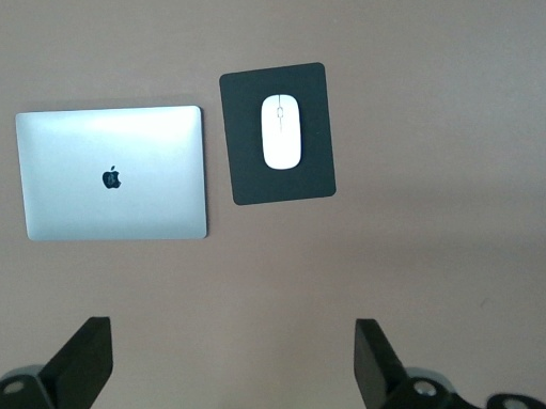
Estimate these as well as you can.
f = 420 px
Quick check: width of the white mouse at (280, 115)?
5.7 centimeters.
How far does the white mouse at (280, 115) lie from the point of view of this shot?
63.0 centimeters.
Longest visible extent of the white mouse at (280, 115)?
11.4 centimeters.
